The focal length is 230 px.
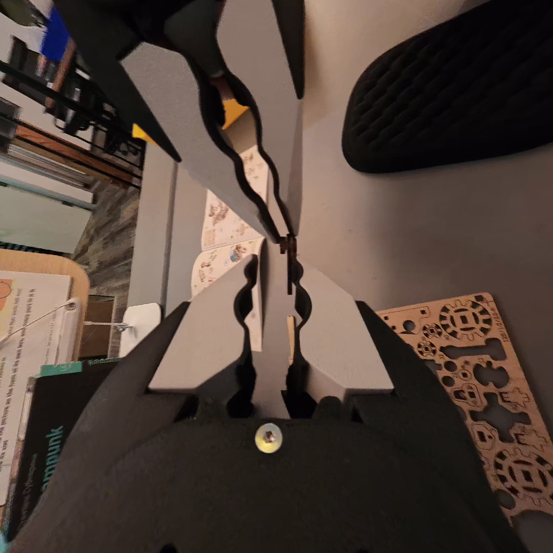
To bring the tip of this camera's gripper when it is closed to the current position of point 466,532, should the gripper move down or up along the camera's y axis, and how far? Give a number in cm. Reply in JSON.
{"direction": "down", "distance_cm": 5.7}

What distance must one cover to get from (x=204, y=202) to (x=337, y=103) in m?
0.26

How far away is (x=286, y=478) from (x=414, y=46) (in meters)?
0.33

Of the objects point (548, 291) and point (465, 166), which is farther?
point (465, 166)

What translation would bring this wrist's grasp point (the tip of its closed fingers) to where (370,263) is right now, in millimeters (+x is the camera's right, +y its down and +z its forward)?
(93, 2, 74)

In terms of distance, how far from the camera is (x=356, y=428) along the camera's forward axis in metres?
0.05

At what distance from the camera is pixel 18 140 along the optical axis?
1.92 meters

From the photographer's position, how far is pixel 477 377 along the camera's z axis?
0.551ft

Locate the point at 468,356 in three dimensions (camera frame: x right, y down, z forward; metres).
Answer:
(0.141, 0.059, 0.170)

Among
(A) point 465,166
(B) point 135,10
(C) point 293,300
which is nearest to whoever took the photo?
(B) point 135,10

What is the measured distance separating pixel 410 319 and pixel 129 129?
260.4 cm

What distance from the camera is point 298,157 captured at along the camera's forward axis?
4.50 inches

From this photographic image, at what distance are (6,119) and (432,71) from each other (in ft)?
7.97

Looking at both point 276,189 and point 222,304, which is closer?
point 222,304

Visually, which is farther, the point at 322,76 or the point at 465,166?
the point at 322,76

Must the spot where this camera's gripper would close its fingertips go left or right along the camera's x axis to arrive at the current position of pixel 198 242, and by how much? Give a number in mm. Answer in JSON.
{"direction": "left", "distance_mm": 139}

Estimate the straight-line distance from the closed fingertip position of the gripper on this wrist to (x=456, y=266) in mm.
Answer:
149

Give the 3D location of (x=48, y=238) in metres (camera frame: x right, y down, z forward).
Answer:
(-3.495, -0.580, 3.553)

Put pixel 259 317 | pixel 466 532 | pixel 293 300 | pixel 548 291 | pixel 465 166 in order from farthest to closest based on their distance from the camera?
pixel 259 317, pixel 293 300, pixel 465 166, pixel 548 291, pixel 466 532

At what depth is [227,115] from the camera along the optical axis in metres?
0.39

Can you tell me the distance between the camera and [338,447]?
4.9cm

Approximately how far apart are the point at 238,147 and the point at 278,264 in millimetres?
232

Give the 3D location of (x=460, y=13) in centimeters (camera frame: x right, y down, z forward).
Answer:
(17.0, -24.3, 21.4)

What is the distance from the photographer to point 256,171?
1.147 ft

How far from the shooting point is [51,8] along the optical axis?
1403mm

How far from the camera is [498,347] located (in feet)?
0.54

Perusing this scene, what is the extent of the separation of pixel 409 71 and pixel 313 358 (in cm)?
28.1
